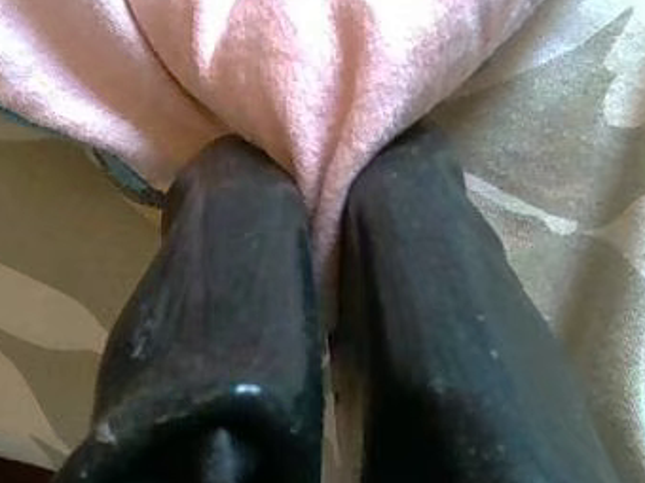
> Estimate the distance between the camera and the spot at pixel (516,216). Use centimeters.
9.7 cm.
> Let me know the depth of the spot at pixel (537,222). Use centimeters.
9.7 cm.
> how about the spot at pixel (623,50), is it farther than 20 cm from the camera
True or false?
False.
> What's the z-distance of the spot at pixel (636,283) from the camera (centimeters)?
9.8 cm.
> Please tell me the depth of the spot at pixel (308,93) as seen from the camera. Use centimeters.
7.9 cm.
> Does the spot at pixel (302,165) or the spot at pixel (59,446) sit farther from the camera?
The spot at pixel (59,446).
